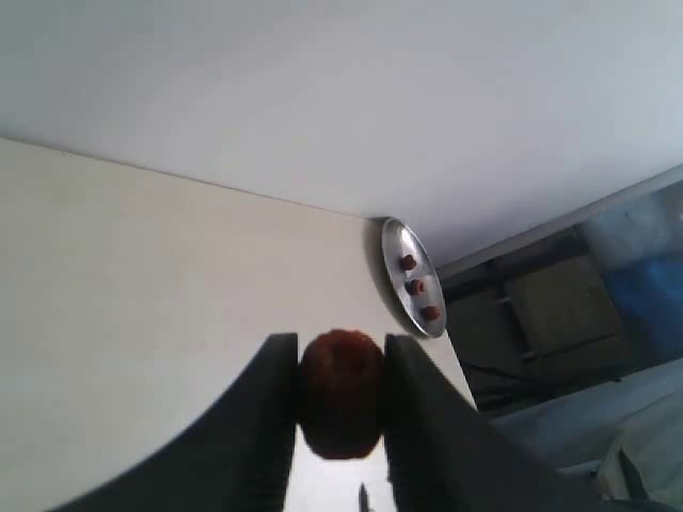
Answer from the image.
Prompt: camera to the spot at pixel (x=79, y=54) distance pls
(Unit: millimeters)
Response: 330

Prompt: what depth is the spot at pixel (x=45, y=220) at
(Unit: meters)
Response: 0.362

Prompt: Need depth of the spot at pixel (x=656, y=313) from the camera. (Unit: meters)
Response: 3.239

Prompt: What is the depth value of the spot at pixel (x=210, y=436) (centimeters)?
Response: 7.5

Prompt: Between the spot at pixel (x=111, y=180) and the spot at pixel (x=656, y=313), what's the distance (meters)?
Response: 3.563

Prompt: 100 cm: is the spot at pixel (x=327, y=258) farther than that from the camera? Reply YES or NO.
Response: NO

